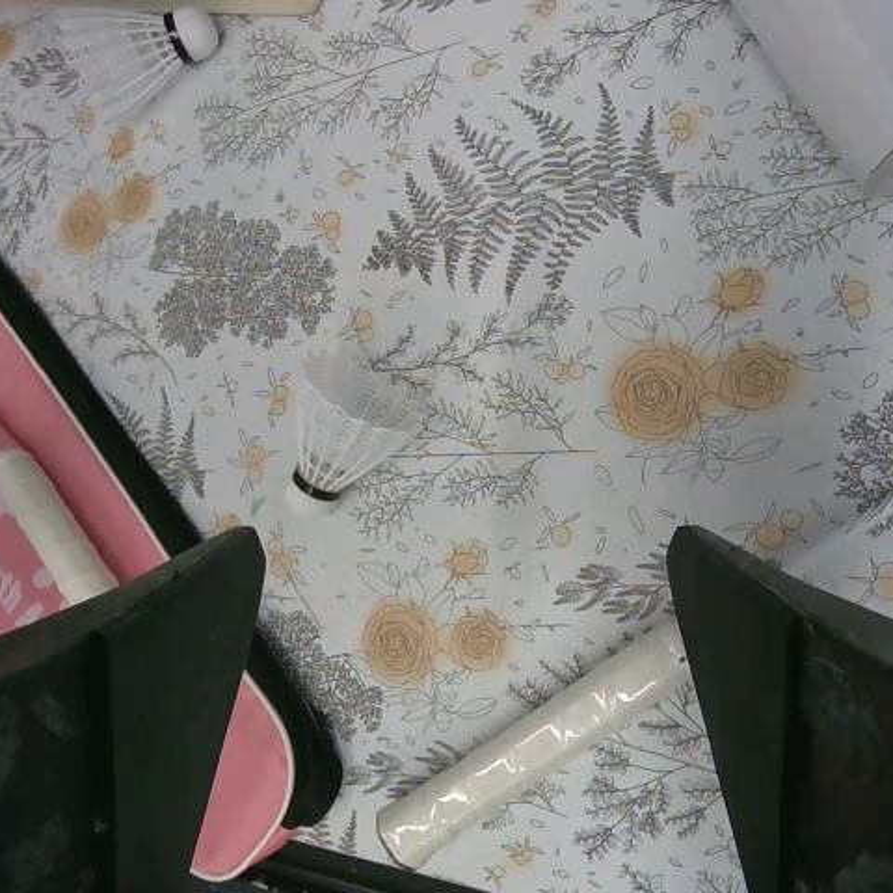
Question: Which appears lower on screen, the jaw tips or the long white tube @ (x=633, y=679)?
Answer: the long white tube @ (x=633, y=679)

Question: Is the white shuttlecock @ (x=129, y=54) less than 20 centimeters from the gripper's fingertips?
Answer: no

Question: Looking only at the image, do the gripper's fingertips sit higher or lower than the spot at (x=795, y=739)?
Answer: higher

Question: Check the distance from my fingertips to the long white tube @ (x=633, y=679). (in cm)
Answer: 18.0 centimeters

